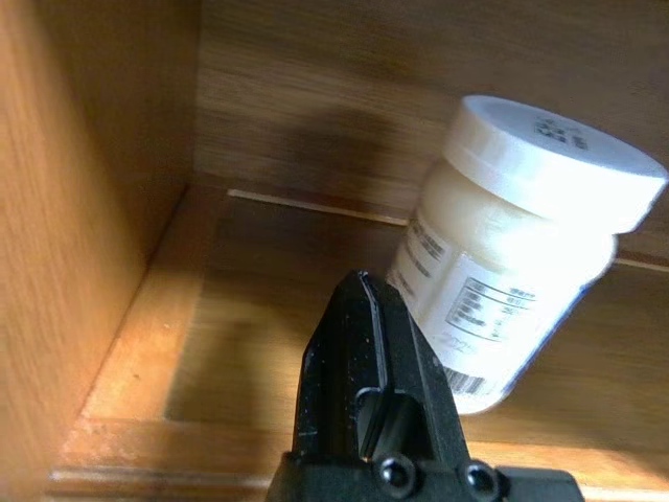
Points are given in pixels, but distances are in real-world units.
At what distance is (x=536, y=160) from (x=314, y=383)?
77 millimetres

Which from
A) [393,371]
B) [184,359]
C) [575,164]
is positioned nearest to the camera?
[393,371]

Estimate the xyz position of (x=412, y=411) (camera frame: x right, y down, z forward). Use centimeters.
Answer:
(1.3, 2.7, 6.9)

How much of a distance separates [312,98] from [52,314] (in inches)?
7.02

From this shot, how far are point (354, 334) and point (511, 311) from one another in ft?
0.23

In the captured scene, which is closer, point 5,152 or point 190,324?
point 5,152

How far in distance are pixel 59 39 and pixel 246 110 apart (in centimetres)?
15.8

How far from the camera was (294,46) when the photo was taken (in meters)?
0.22

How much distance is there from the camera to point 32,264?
9.0 cm

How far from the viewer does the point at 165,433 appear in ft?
0.39

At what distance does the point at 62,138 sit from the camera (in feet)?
0.30

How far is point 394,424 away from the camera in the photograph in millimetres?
71

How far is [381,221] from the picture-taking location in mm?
278

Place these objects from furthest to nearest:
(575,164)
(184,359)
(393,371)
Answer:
(184,359)
(575,164)
(393,371)

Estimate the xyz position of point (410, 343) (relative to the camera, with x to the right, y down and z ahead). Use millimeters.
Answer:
(15, 18, 80)

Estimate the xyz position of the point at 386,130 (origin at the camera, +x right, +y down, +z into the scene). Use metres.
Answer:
(0.031, -0.074, 0.250)

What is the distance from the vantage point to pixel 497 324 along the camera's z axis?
0.13m

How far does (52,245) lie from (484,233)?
111 millimetres

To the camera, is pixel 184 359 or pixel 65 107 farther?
pixel 184 359

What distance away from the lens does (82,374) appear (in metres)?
0.13

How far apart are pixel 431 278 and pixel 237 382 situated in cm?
7.3

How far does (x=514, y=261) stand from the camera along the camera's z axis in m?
0.12

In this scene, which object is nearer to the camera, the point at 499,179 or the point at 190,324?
the point at 499,179
